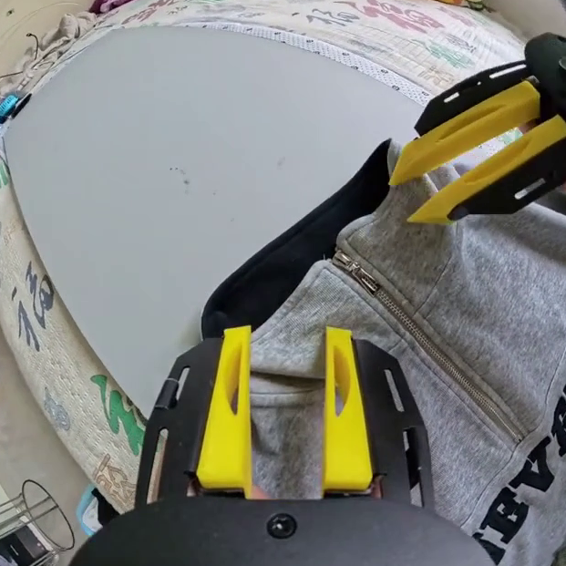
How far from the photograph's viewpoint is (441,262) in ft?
0.58

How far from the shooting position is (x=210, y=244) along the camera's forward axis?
216 mm

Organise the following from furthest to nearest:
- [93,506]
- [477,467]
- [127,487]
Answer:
[93,506] > [127,487] > [477,467]

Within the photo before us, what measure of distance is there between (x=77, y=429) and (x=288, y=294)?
29.2cm

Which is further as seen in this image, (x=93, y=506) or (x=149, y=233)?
(x=93, y=506)

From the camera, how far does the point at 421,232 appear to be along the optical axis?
0.581 feet

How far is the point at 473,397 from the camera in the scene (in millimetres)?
162

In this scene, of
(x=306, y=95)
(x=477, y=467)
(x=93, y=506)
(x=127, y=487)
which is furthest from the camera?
(x=93, y=506)

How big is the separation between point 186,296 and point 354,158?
20.0 centimetres

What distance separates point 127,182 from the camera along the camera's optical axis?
0.24m

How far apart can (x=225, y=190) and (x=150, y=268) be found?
9.8 centimetres

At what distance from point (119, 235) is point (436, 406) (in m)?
0.33

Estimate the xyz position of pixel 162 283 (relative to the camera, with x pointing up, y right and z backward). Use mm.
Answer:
(2, -105, -211)

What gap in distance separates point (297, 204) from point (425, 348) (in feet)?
0.52

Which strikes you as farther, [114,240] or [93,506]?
[93,506]

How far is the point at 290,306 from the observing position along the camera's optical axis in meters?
0.18

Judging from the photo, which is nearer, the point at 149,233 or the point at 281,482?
the point at 281,482

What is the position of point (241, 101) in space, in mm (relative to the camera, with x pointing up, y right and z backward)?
(215, -49, -261)

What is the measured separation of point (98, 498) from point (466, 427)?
61.9 cm

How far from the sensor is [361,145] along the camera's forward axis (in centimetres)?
23.4

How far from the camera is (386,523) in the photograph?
0.04m

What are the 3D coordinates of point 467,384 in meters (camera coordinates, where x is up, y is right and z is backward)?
(-0.077, 0.151, -0.164)

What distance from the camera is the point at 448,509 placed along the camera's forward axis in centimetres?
13.2
